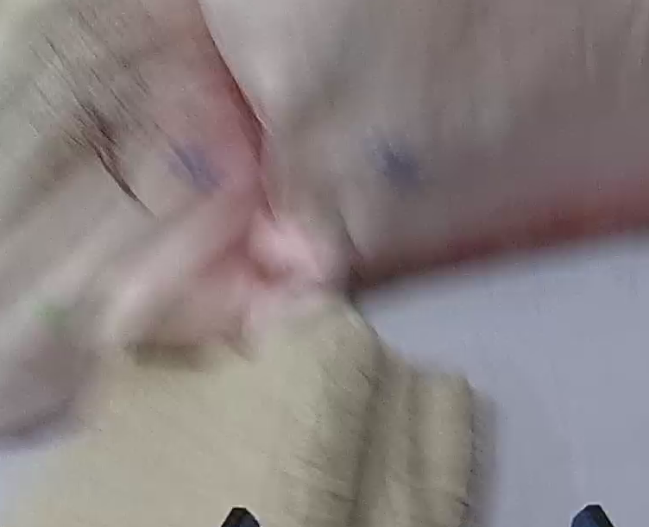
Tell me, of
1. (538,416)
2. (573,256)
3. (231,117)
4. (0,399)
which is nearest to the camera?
(538,416)

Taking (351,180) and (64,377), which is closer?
(351,180)

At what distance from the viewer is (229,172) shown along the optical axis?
0.28 m

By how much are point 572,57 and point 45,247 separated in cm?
29.1

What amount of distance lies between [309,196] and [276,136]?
0.04 meters

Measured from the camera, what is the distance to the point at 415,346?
22.4 cm

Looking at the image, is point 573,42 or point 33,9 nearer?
point 573,42

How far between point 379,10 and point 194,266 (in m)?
0.16

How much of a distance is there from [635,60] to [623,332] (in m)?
0.11

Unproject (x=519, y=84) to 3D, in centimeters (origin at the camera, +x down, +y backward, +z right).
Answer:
(-7.4, -19.2, 7.2)

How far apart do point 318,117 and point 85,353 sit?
20.7cm

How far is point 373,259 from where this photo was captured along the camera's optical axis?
266 mm

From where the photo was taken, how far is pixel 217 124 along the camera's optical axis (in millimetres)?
274

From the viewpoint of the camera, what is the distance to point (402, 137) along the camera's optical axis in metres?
0.22

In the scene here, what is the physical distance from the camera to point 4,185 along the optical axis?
0.29 m

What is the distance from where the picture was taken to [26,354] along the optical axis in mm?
326

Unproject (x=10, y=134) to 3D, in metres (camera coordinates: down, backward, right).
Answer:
(-0.088, -0.275, -0.188)

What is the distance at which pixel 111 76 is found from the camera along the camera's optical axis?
0.26 meters

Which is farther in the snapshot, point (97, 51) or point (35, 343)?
point (35, 343)

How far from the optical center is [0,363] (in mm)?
335

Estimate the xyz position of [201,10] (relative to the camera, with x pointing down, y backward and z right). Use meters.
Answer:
(-0.137, -0.258, -0.068)

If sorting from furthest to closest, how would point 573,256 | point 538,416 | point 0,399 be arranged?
point 0,399 > point 573,256 > point 538,416

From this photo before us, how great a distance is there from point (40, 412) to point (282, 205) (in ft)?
0.81
